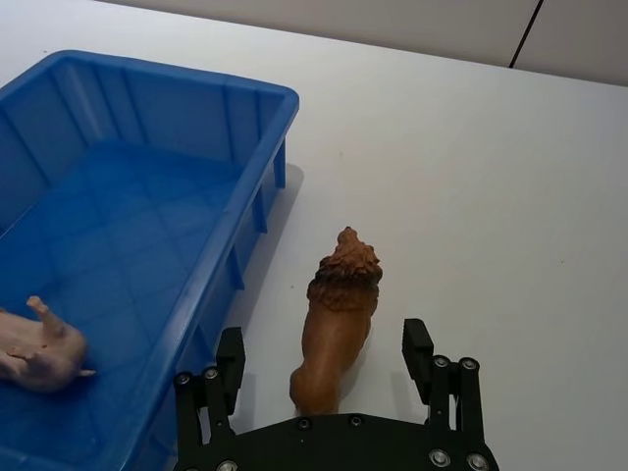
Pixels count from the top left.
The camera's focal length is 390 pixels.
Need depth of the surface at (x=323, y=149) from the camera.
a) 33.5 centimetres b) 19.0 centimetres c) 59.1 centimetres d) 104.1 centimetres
a
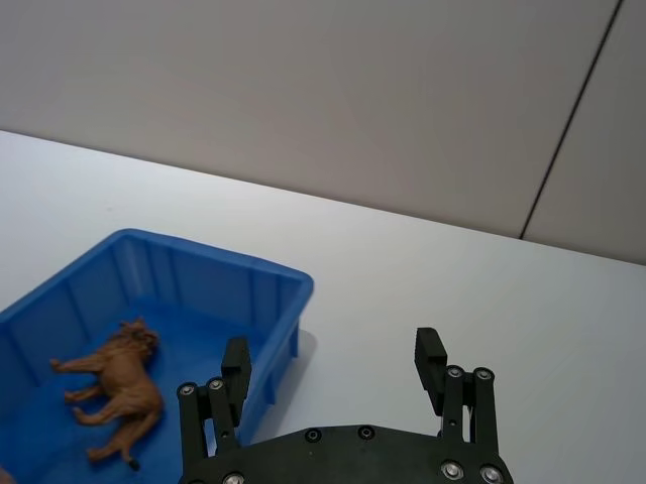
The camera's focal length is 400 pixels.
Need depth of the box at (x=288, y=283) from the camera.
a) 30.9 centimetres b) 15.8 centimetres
a
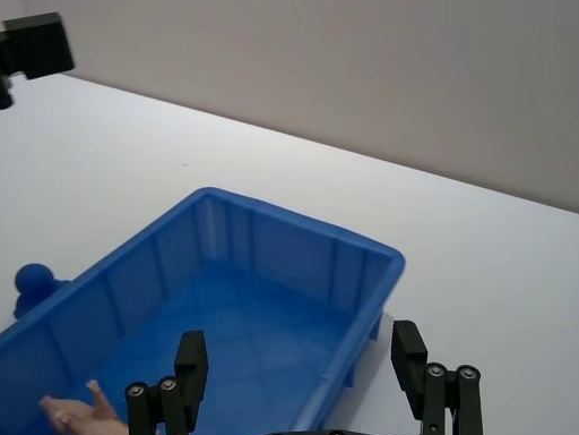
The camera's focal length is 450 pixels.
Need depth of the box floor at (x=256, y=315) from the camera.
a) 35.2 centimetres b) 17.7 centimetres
a
